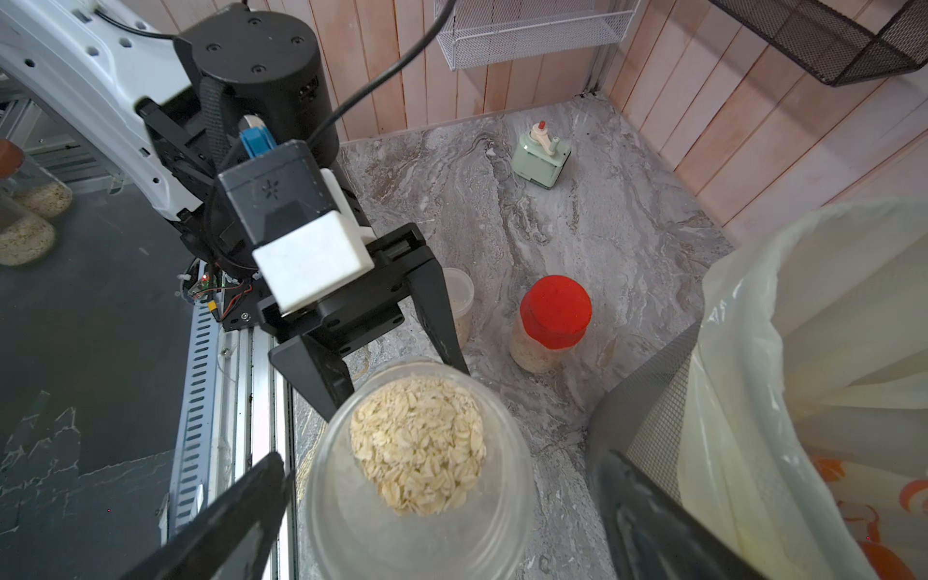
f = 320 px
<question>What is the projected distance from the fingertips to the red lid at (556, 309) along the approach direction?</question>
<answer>8.9 in</answer>
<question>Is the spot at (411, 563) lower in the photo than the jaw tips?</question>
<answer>Yes</answer>
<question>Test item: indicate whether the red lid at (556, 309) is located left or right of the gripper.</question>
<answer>Right</answer>
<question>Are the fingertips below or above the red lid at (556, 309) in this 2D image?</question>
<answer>Below</answer>
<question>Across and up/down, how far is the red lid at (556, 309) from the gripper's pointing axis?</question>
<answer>Right: 4.4 in; down: 3.2 in</answer>
